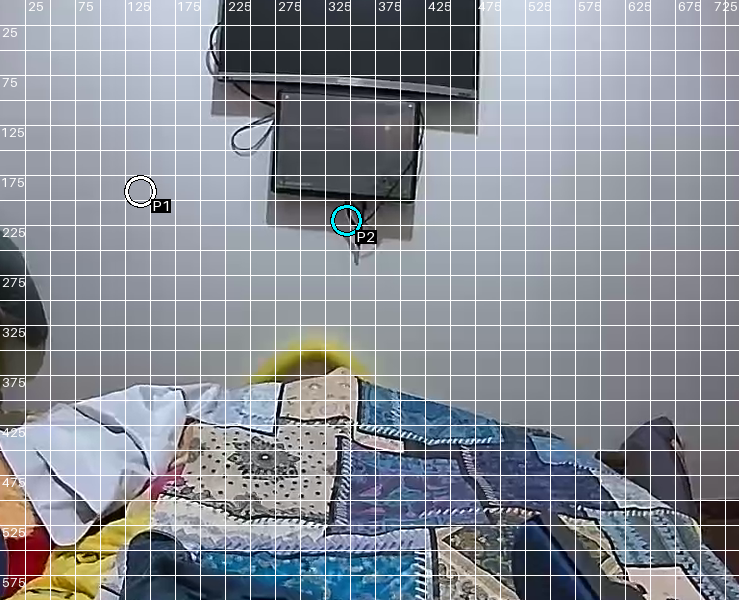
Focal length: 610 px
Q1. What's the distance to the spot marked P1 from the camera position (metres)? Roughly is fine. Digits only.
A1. 1.7

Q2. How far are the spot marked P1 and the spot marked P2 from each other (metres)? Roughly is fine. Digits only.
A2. 0.6

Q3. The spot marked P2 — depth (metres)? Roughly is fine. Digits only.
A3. 1.8

